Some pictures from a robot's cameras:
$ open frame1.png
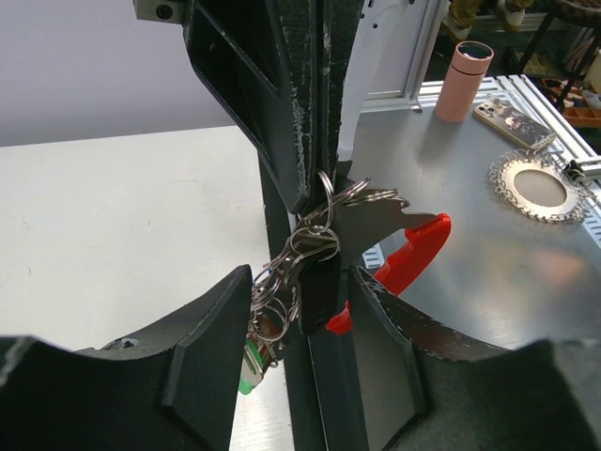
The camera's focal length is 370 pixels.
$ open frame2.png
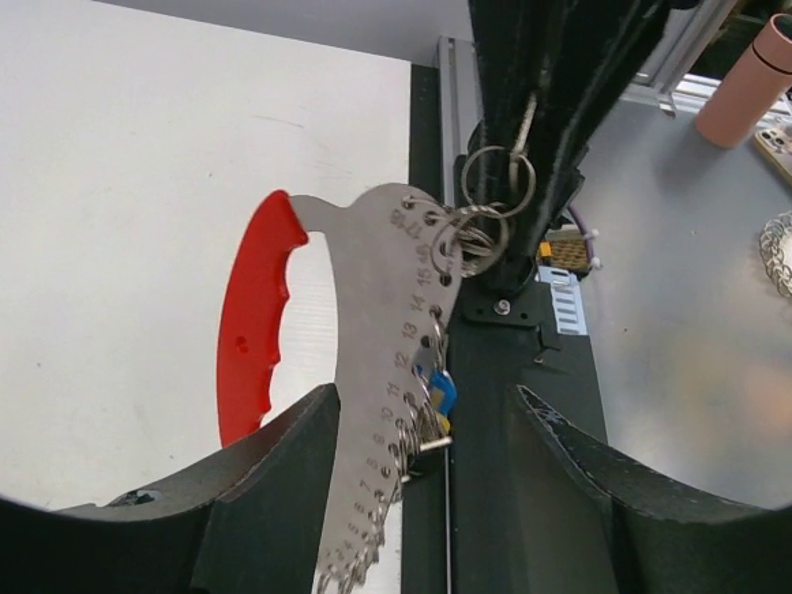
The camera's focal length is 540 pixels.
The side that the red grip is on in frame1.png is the right.
